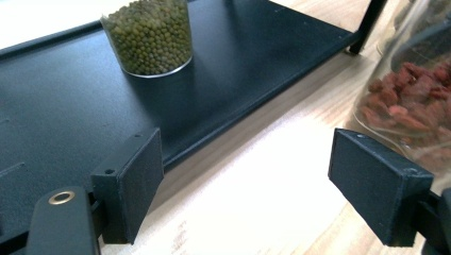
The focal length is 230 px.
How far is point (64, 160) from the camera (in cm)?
14.2
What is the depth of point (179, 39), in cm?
17.5
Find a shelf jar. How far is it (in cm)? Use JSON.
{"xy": [145, 23], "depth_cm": 15.4}
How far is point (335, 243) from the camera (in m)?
0.12
